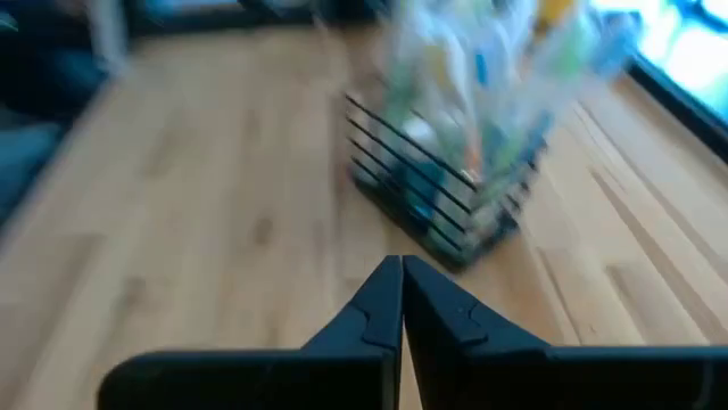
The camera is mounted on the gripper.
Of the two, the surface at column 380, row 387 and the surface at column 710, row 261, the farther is the surface at column 710, row 261.
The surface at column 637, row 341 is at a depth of 26 cm.
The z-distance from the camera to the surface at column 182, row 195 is 37 cm.
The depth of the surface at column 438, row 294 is 8 cm.
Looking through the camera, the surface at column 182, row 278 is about 31 cm away.
